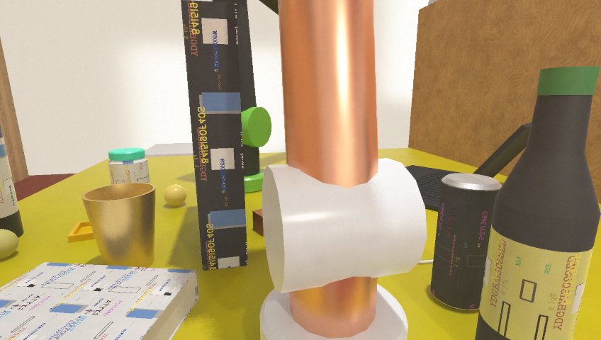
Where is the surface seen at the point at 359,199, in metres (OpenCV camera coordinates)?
(0.041, 0.020, 0.215)

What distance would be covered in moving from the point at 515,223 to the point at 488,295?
0.066 meters

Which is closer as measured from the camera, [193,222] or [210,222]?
[210,222]

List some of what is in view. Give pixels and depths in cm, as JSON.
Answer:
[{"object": "ball", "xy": [175, 195], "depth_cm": 61.1}, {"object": "box", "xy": [216, 130], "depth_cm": 36.1}, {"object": "bottle", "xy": [543, 219], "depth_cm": 20.4}, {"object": "cup", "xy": [123, 222], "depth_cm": 36.4}]

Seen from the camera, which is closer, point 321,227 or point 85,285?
point 321,227

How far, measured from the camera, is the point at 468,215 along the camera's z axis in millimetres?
295

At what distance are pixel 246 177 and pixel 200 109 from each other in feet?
1.222

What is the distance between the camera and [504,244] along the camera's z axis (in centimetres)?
22.6

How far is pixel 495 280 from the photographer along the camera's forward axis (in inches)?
9.30

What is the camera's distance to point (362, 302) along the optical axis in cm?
23.8

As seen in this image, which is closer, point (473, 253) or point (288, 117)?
point (288, 117)

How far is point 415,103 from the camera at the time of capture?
4.207ft

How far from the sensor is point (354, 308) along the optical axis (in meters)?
0.235

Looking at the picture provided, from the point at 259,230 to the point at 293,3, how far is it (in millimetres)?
356

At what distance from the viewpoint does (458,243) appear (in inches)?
12.00

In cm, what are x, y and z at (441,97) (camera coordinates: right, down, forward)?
(50.1, -25.9, 112.0)

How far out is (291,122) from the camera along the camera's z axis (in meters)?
0.231

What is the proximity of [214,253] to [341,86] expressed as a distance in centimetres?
27.7
